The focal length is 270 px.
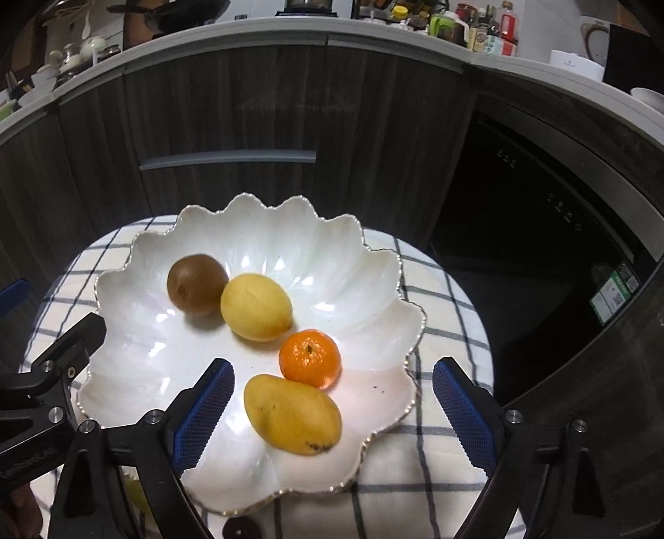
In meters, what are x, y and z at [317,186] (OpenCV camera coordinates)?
(-0.043, -0.248, 0.775)

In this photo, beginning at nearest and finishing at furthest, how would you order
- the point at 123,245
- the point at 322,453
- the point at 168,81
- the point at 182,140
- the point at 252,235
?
the point at 322,453, the point at 252,235, the point at 123,245, the point at 168,81, the point at 182,140

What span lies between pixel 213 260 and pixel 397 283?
16.3cm

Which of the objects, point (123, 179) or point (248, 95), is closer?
point (248, 95)

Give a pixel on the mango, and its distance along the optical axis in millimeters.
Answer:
[292, 414], 147 millimeters

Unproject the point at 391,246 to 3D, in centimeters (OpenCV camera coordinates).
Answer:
(7.8, -3.0, 34.9)

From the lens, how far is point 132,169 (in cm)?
66.6

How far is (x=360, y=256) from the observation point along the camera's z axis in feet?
0.82

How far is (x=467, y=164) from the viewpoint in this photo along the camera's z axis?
61.9cm

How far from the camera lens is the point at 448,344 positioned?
24.9 centimetres

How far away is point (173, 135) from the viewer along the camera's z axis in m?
0.62

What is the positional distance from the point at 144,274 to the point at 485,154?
69.5 centimetres

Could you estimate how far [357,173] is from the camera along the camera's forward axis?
2.451ft

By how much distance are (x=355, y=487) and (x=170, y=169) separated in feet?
2.93

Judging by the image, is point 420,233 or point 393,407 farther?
point 420,233

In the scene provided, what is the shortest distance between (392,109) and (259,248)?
1.846ft

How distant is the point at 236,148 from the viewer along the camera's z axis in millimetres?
679

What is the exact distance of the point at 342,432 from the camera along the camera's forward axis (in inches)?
6.16
